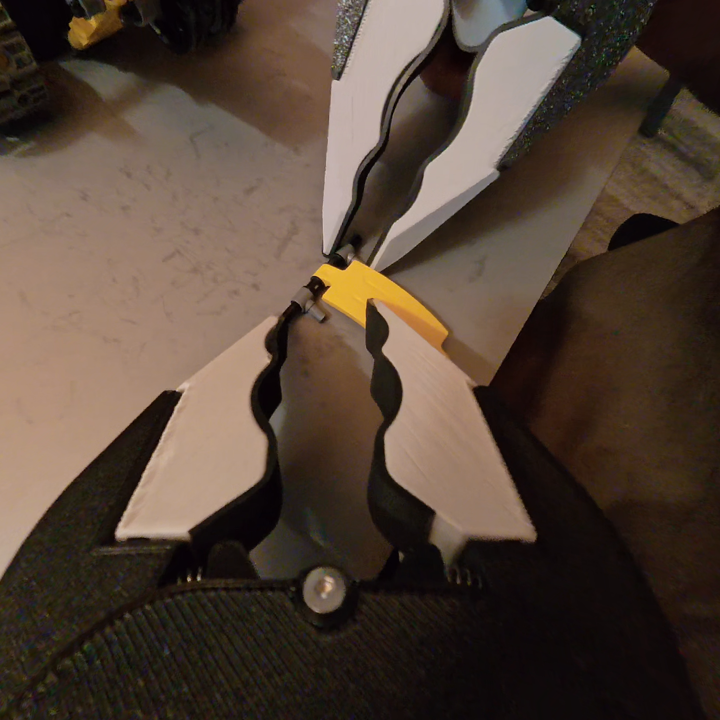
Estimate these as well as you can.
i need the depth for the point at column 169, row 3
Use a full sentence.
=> The point at column 169, row 3 appears at a camera distance of 11.3 centimeters.
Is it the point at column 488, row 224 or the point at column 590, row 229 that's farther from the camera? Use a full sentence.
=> Of the point at column 488, row 224 and the point at column 590, row 229, the one with the larger depth is the point at column 590, row 229.
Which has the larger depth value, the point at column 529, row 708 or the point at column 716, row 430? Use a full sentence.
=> Of the two, the point at column 529, row 708 and the point at column 716, row 430, the farther is the point at column 716, row 430.
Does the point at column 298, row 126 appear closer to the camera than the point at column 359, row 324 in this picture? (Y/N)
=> N
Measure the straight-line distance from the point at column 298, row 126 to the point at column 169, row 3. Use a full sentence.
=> The vector from the point at column 298, row 126 to the point at column 169, row 3 has a length of 8.3 centimeters.
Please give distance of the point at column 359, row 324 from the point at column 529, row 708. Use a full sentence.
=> Going straight from the point at column 359, row 324 to the point at column 529, row 708 covers 12.4 centimeters.
